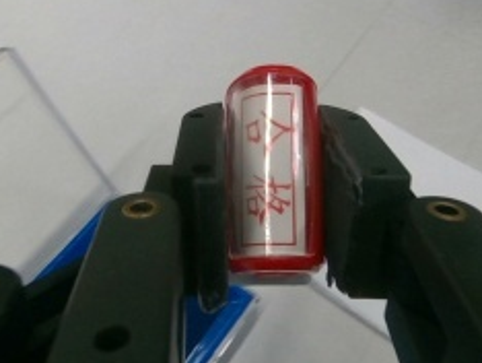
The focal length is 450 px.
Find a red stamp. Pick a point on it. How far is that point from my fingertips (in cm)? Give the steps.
Where the fingertips would meet: at (258, 166), depth ≈ 10.8 cm
Red stamp: at (270, 182), depth ≈ 9.9 cm
Ahead = object depth - fingertip depth = 9.9 - 10.8 = -0.9 cm
Right of the fingertips ≈ 0.2 cm
Down from the fingertips ≈ 0.4 cm
Distance = √(ahead² + right² + down²) = √((-0.9)² + 0.2² + 0.4²) = 1.0 cm
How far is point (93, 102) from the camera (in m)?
0.264
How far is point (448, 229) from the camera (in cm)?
7.3
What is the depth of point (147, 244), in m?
0.069
